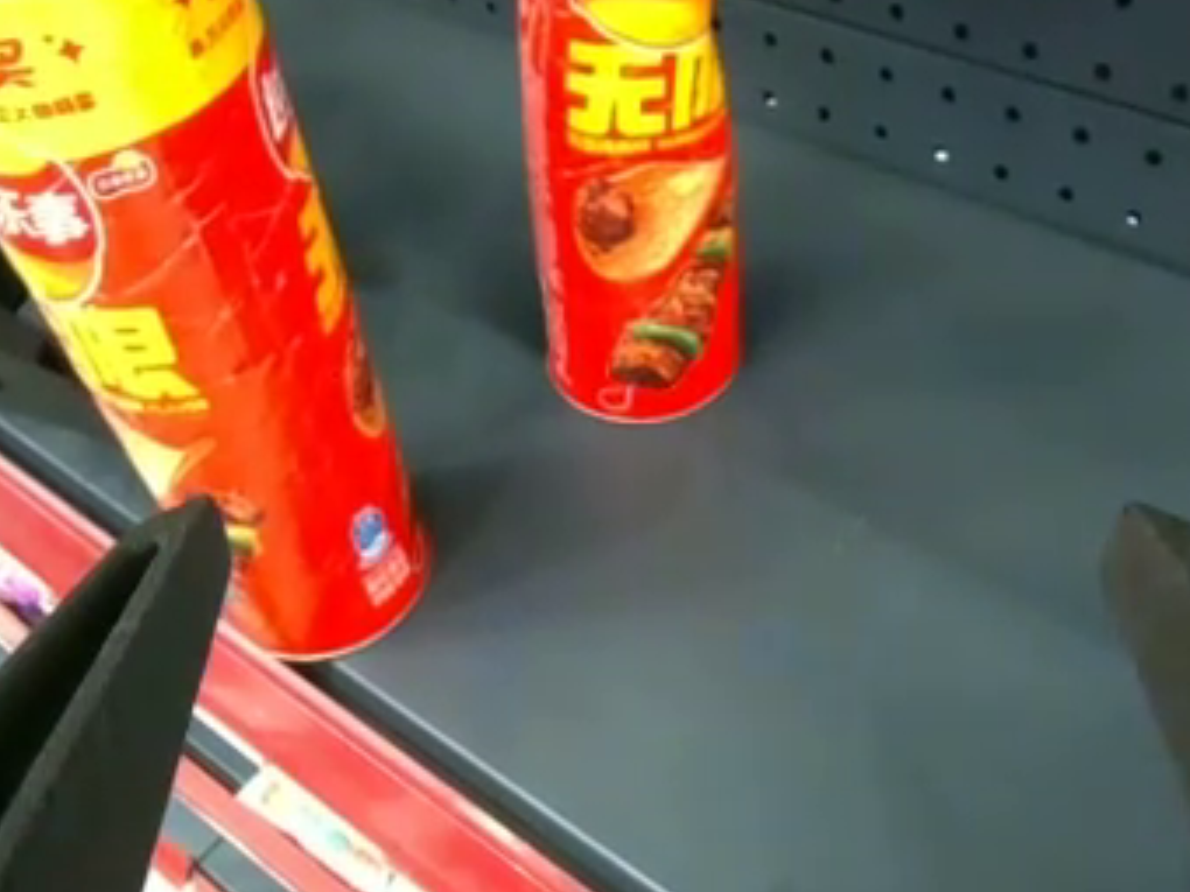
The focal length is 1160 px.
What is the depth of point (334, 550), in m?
0.296
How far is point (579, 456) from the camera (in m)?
0.373
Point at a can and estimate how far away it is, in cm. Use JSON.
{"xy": [628, 120], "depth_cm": 28.1}
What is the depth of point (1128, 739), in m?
0.299
